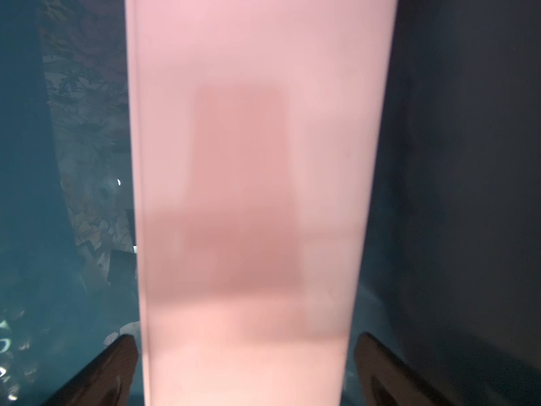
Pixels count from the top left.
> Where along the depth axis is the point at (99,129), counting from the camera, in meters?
0.106 meters
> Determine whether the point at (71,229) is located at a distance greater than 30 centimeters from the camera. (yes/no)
no
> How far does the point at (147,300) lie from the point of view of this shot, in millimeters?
92 millimeters
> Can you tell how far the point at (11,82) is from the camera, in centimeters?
9.9 centimeters
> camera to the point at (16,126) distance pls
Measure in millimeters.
103 millimeters
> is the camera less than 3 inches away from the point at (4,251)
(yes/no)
no
